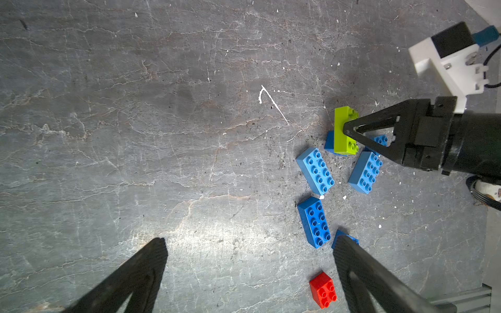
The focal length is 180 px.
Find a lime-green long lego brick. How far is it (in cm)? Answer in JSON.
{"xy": [345, 114], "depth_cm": 25.0}
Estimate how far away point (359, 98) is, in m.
0.32
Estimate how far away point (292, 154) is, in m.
0.27
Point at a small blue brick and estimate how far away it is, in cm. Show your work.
Pixel: (315, 171)
Edge pixels: (305, 151), (326, 192)
Span in the image = √((326 − 305)² + (192 − 151)²) = 46 px
Real span ≈ 6.8 cm
Distance = focal length × real span / span in the image = 180 × 6.8 / 46 = 26.6 cm
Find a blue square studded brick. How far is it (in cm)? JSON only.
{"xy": [366, 171], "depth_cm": 30.1}
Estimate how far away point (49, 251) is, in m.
0.18
